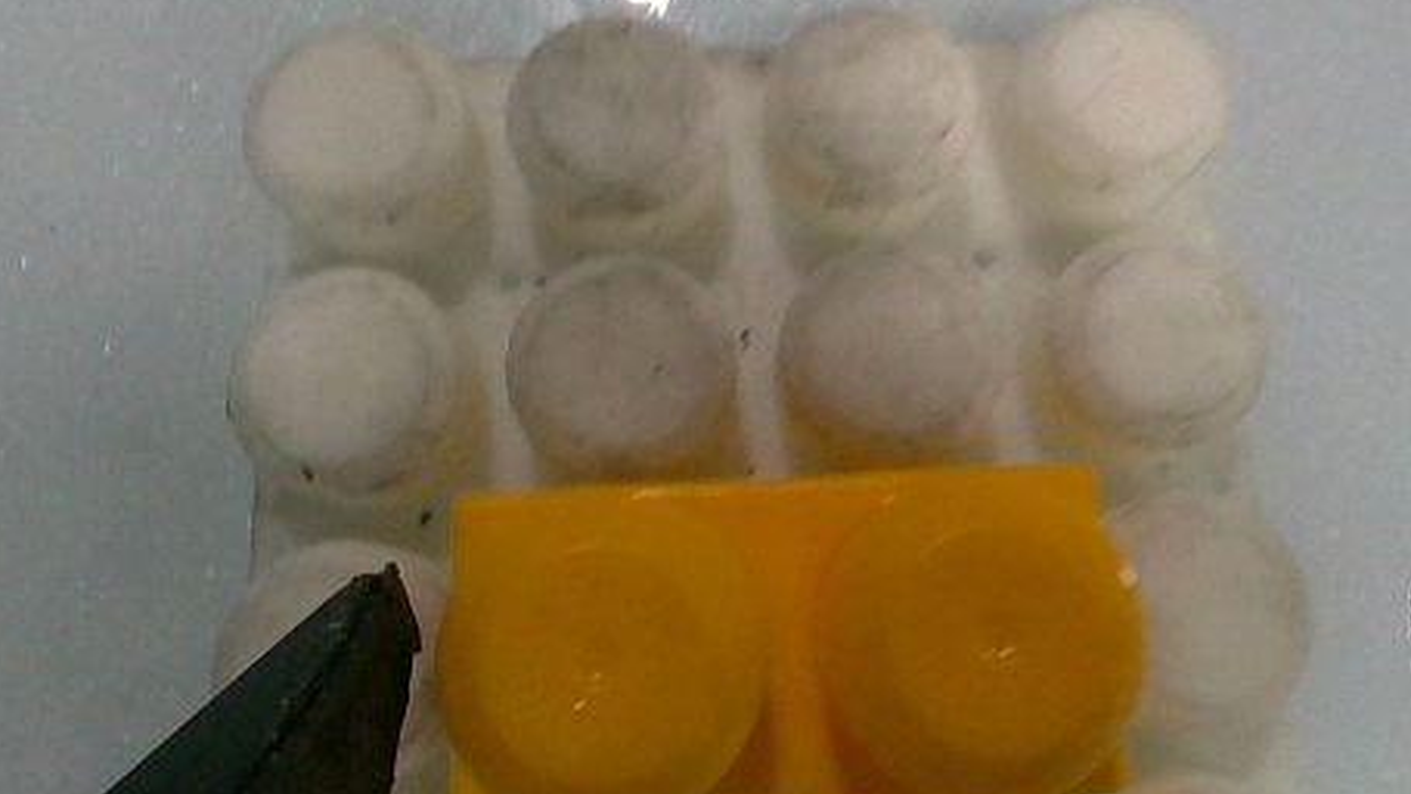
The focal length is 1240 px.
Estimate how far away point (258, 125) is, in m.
0.154
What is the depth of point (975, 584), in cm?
10.3
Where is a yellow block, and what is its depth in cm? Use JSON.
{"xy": [863, 640], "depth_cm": 10.3}
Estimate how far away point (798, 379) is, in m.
0.156
